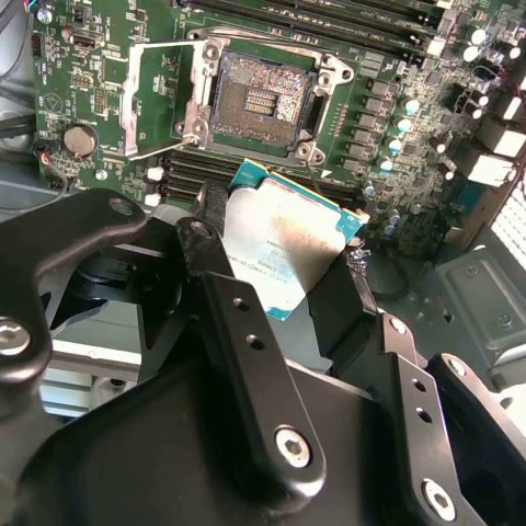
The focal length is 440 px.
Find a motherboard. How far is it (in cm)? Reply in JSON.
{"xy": [354, 98], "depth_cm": 27.4}
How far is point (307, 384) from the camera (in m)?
0.086
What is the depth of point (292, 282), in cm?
15.2
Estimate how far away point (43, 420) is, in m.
0.062
